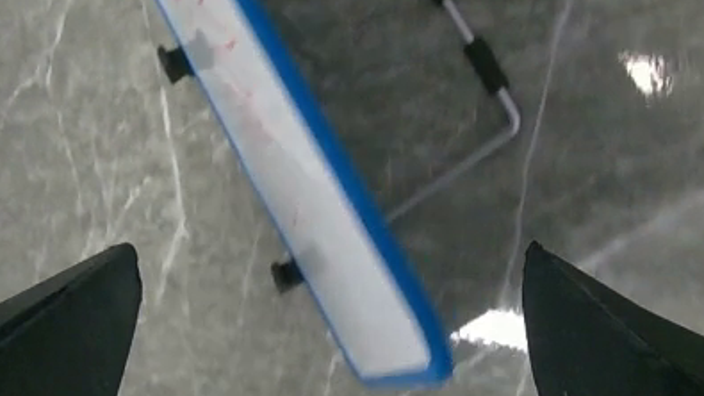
How far sideways must you move the gripper to be aligned with the whiteboard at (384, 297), in metres?
0.014 m right
Depth estimate for the whiteboard, please.
(a) 0.878 m (b) 0.417 m (c) 0.198 m (d) 0.094 m
c
